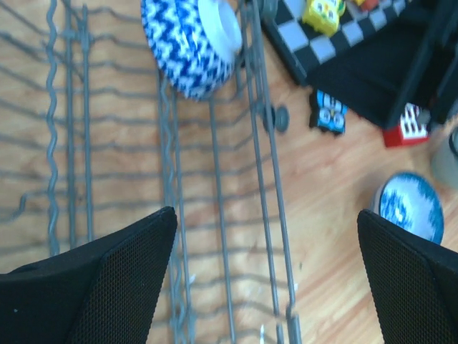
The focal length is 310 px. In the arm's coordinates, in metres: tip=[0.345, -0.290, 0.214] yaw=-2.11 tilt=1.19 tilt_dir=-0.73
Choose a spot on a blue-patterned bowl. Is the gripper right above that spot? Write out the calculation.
Blue-patterned bowl: pixel (405, 203)
Spot straight below the gripper: (186, 237)
Error right in the image ≈ 0.307 m
Error up in the image ≈ 0.062 m
Image right, in the arm's axes = (cos(yaw), sin(yaw)) = (cos(-2.11), sin(-2.11)) = (-0.513, -0.858)
Image up, in the arm's axes = (-sin(yaw), cos(yaw)) = (0.858, -0.513)
Move = error right × image right + error up × image up = 0.307 × (-0.513, -0.858) + 0.062 × (0.858, -0.513) = (-0.104, -0.295) m
Target = tip + move = (0.345, -0.290) + (-0.104, -0.295) = (0.241, -0.585) m
Length of the move = √((-0.104)² + (-0.295)²) = 0.313 m
Lined up (within 0.02 m)? 0.313 ≥ 0.02, so no
